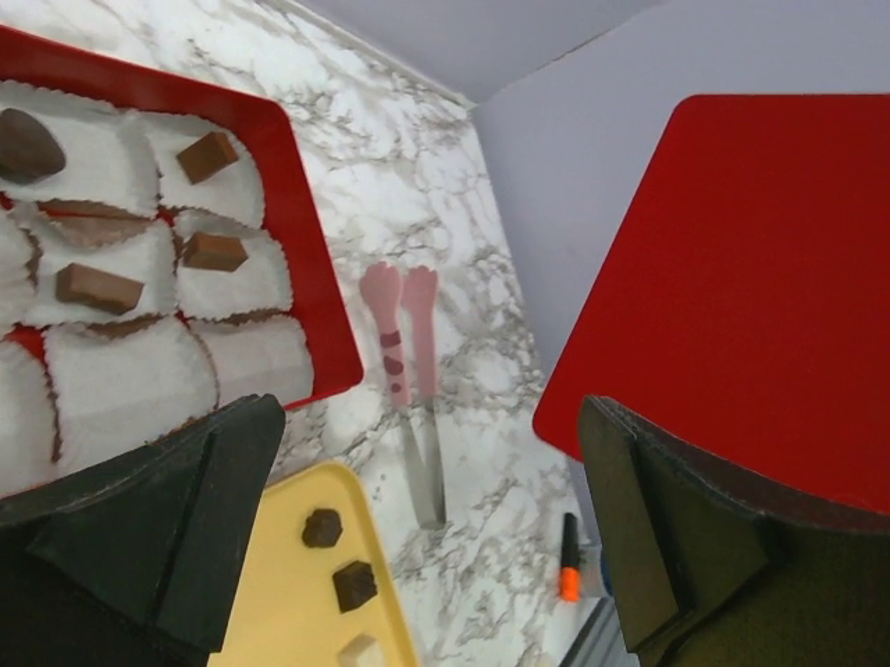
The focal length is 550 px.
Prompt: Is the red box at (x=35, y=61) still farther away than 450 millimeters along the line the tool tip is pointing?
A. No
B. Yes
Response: A. No

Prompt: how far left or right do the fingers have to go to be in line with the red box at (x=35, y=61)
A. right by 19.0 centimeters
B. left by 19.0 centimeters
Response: B. left by 19.0 centimeters

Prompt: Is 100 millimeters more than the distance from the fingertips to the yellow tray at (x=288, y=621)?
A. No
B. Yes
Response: A. No

